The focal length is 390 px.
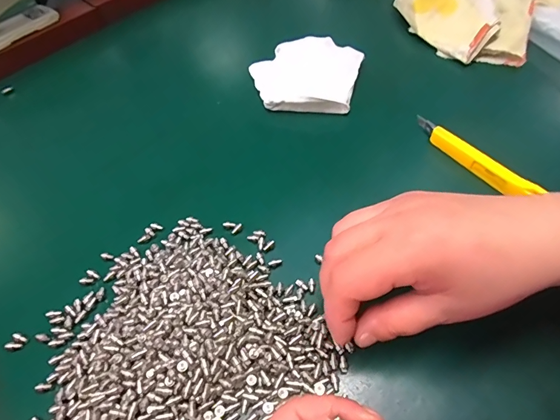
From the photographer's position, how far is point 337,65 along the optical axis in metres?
0.399

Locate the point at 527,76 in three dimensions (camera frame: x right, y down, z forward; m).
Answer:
(0.261, -0.141, 0.409)

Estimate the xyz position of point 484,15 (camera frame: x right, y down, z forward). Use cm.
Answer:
(21.7, -20.6, 41.0)

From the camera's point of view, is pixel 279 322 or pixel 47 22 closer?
pixel 279 322

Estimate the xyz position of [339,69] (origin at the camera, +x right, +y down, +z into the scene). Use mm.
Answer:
(61, -144, 396)

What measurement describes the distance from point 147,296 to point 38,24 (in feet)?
1.252

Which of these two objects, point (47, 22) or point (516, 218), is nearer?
point (516, 218)

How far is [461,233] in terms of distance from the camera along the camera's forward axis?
0.600 ft

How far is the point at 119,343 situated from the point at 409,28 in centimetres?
44.0

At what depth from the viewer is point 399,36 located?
47.4 cm

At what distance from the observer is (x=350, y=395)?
23.7 cm

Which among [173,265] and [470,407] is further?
[173,265]

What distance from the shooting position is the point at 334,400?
0.620 feet

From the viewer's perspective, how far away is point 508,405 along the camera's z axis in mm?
229

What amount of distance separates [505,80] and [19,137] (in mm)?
543

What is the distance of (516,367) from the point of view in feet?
0.784

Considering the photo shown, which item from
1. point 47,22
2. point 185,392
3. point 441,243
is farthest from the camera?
point 47,22

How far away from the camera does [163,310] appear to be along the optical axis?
0.854 ft

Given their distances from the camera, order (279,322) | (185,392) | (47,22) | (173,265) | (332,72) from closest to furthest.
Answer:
(185,392) < (279,322) < (173,265) < (332,72) < (47,22)

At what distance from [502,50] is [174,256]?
38.8 cm

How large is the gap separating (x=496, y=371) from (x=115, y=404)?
23.2cm

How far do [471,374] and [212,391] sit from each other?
159 millimetres

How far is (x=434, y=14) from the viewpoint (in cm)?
42.8
